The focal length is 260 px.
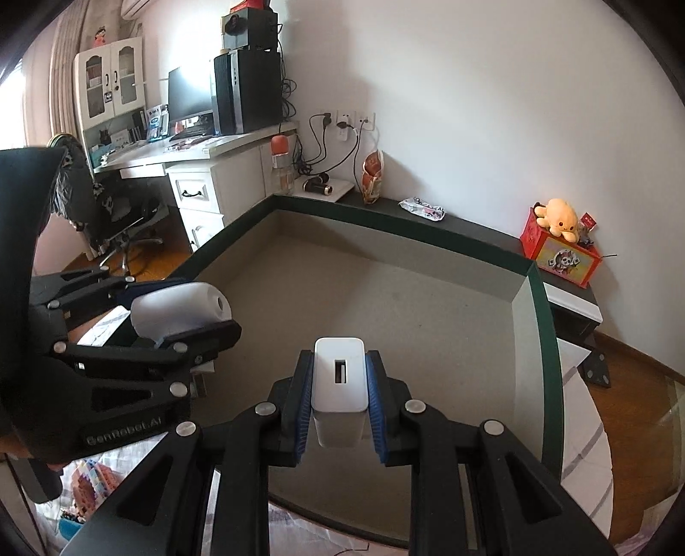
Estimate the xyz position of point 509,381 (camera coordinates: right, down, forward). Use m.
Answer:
(0.135, 0.069, 0.166)

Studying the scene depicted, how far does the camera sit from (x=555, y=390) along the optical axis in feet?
0.36

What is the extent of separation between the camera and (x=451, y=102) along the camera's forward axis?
2.405 feet

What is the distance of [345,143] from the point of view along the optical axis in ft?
3.36

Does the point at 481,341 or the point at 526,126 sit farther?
the point at 526,126

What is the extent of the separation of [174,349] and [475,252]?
0.782ft

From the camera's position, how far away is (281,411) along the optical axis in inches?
2.92

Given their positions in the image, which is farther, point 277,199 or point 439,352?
point 277,199

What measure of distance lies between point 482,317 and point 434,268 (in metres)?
0.07

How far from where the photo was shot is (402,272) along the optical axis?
25.4cm

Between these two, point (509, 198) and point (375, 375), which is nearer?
point (375, 375)

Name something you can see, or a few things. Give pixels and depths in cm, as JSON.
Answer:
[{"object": "box floor", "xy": [407, 317], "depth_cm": 21.5}, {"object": "white rectangular charger block", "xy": [341, 385], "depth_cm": 10.2}, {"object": "white desk", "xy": [206, 171], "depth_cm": 74.0}]

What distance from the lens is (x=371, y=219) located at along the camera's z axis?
9.48 inches

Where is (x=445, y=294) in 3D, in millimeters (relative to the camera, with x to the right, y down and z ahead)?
(102, 2, 234)

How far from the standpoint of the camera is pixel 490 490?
0.135 feet

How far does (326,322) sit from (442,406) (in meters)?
0.11

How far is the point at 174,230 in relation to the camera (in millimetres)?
1678

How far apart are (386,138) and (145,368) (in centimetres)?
112.5
